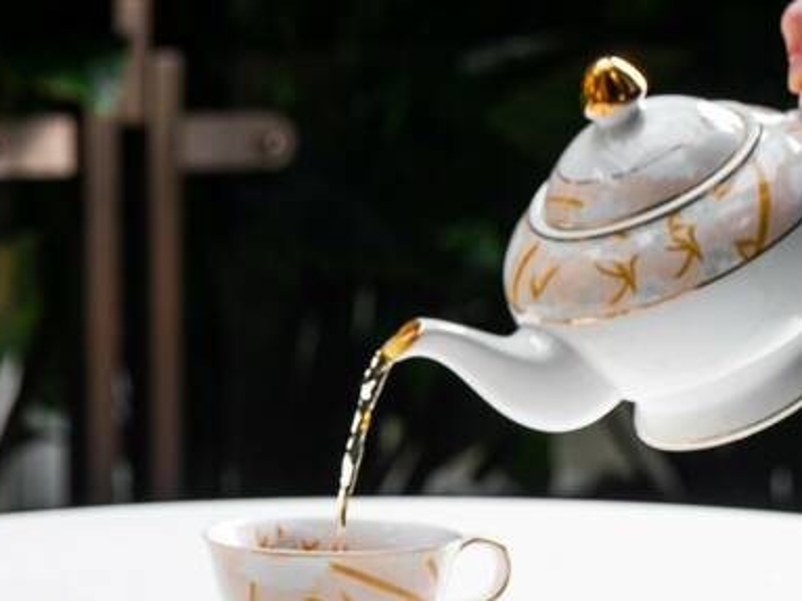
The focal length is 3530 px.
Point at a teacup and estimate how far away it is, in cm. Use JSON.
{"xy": [340, 591], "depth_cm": 148.4}
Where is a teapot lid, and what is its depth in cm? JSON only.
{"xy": [637, 156], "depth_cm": 144.4}
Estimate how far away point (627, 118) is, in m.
1.457
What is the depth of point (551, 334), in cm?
148.5
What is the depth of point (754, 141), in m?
1.440
